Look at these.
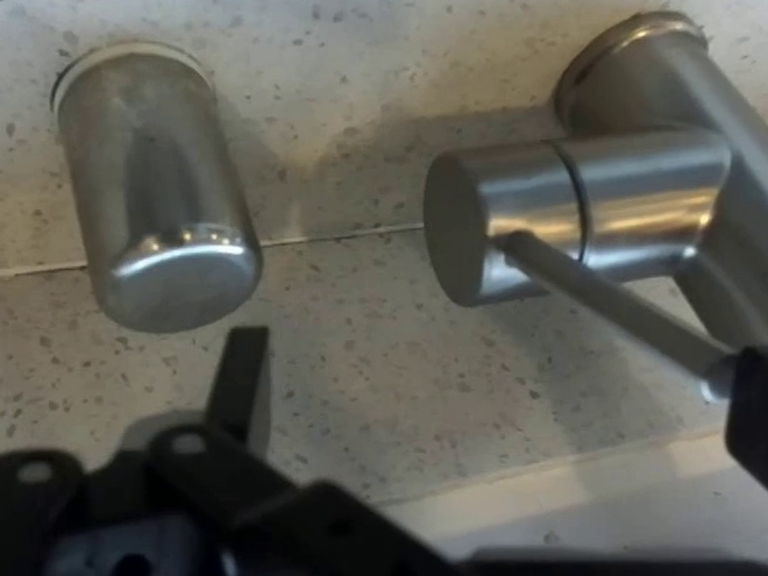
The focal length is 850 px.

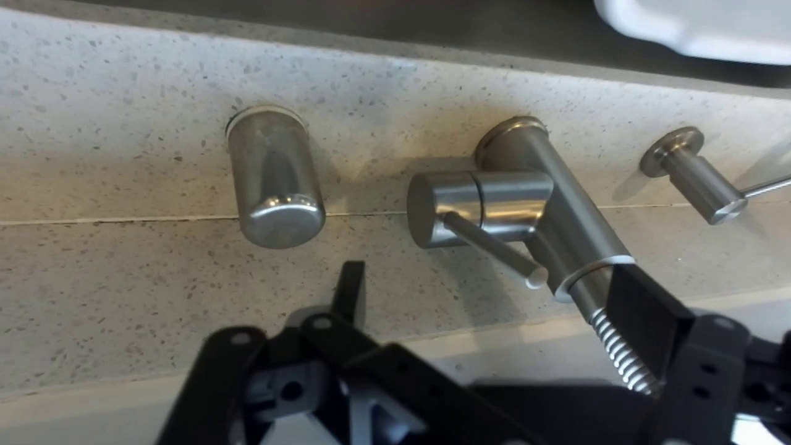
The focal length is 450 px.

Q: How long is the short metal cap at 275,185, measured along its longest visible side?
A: 79 mm
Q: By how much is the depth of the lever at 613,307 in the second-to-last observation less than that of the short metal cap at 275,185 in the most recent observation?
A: 35 mm
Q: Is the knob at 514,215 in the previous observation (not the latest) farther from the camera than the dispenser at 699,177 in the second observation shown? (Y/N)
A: N
